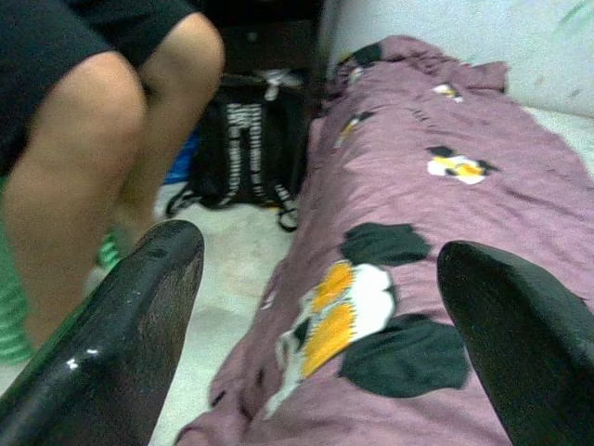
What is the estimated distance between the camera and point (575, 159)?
775mm

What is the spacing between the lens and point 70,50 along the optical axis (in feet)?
1.28

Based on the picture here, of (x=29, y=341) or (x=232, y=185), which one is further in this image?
(x=232, y=185)

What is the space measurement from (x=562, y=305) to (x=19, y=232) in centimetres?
53.9

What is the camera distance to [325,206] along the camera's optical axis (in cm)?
59.6

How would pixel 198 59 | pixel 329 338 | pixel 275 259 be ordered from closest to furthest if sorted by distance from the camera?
pixel 329 338 < pixel 198 59 < pixel 275 259

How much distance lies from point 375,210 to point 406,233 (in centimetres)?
6.5

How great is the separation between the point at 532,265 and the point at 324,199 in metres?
0.55

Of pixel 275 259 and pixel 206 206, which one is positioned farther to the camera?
pixel 206 206

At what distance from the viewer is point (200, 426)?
0.57m

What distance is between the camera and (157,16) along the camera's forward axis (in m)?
0.58

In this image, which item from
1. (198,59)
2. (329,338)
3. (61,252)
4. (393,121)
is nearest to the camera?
(329,338)

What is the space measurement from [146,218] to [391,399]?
0.72m

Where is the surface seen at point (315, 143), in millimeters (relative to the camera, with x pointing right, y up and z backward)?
(45, 235, -1143)

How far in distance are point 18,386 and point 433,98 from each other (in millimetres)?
1021

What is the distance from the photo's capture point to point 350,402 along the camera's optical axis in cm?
25.8

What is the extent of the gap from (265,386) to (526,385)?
459 mm

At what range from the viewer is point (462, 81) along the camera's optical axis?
1.16 m

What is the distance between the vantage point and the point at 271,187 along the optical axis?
120.0cm

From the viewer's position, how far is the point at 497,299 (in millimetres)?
75

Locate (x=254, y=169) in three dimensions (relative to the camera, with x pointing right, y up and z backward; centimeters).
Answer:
(-13.8, 15.6, -114.1)

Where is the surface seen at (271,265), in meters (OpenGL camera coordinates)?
(-0.077, -0.118, -1.011)
